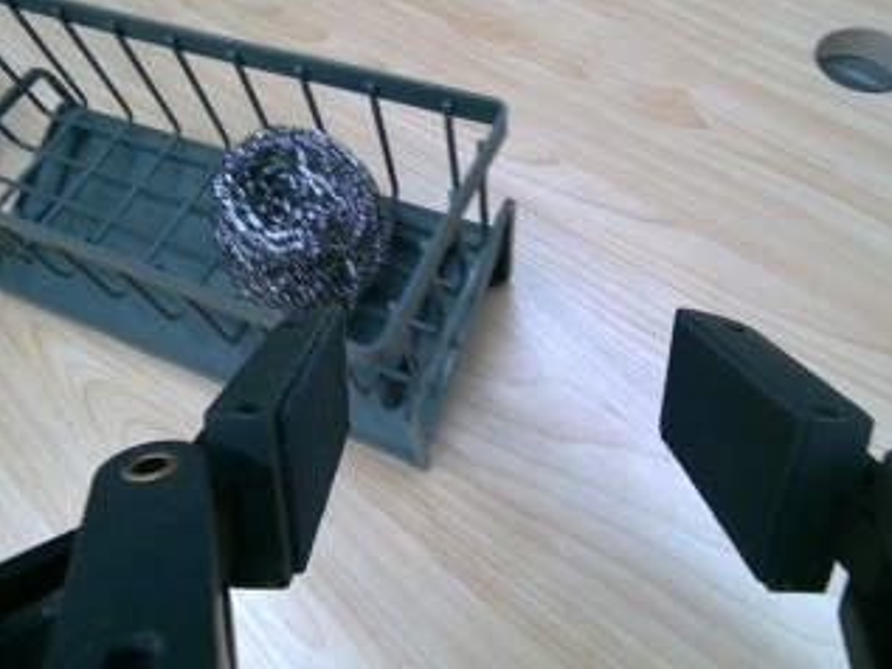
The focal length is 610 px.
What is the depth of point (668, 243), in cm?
27.9
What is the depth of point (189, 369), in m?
0.263
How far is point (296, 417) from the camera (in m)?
0.076
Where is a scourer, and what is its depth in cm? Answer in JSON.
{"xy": [299, 223], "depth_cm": 18.2}
